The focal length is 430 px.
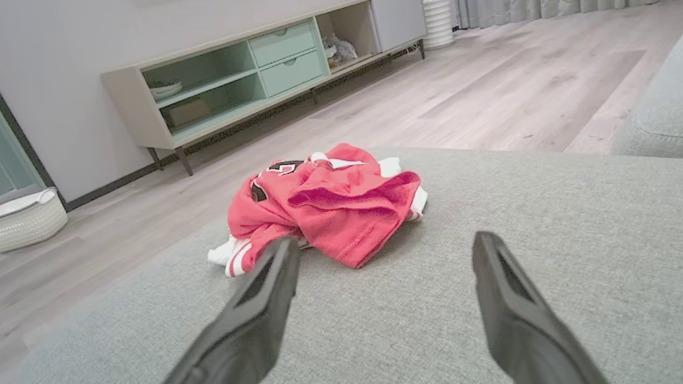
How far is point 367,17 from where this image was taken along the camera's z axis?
8.918 feet

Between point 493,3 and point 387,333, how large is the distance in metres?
3.979

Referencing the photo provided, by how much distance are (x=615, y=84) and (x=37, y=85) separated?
236.4 centimetres

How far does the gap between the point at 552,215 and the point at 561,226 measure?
18 mm

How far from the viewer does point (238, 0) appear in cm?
246.4

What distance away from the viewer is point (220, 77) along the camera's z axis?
7.367 ft

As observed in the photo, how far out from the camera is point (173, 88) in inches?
82.85

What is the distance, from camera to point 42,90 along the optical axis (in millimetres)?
1926

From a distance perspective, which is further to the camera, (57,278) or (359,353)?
(57,278)

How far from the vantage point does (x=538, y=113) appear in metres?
1.556

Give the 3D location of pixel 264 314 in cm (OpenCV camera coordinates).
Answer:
(-1.5, 2.4, 8.5)

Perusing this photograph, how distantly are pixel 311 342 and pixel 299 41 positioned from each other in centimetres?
226.9

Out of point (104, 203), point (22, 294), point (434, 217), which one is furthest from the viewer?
point (104, 203)

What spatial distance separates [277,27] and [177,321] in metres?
2.096

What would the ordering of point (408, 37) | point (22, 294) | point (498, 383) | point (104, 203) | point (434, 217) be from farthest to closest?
point (408, 37) → point (104, 203) → point (22, 294) → point (434, 217) → point (498, 383)

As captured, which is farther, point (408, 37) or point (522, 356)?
point (408, 37)

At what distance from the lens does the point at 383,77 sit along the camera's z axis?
112.31 inches

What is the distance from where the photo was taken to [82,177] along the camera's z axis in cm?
207.1

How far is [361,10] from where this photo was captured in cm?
272.0

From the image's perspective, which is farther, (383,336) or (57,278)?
(57,278)

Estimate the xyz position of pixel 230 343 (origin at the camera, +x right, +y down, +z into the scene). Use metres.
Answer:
(-0.020, 0.027, 0.077)

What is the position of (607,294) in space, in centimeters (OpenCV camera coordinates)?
(14.5, 5.6, 21.8)

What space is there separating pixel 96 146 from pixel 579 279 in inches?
89.07
